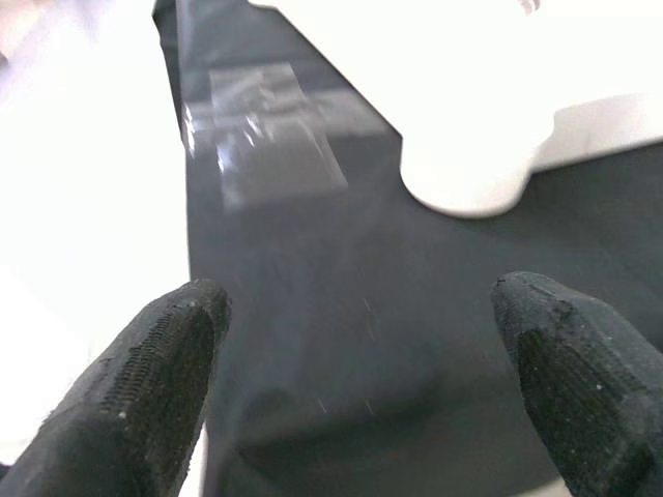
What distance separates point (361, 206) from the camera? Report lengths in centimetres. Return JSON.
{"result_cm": 22.7}
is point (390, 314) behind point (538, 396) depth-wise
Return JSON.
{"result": true}
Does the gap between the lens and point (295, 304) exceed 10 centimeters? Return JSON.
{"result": true}
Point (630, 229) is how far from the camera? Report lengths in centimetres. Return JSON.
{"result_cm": 21.5}
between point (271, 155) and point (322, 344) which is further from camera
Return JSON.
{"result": "point (271, 155)"}
